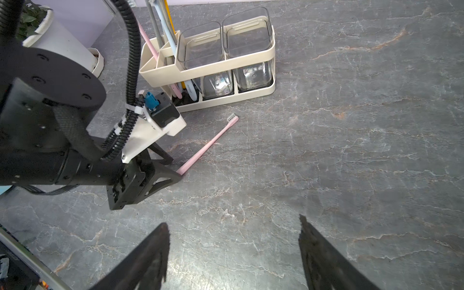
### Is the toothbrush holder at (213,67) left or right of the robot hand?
left

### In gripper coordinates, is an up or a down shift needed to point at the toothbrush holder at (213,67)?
up

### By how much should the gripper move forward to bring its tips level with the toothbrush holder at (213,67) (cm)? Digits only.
22.8

